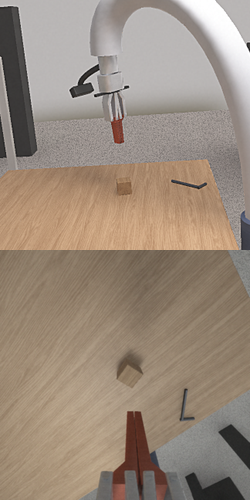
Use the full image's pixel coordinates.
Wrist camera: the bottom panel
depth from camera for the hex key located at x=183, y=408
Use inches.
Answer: Approx. 11.8in
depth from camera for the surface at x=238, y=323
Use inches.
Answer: Approx. 9.2in
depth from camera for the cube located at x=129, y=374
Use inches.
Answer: Approx. 8.9in
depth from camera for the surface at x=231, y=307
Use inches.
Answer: Approx. 8.7in
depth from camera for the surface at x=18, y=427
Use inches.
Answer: Approx. 12.1in
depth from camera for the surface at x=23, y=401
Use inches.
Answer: Approx. 11.0in
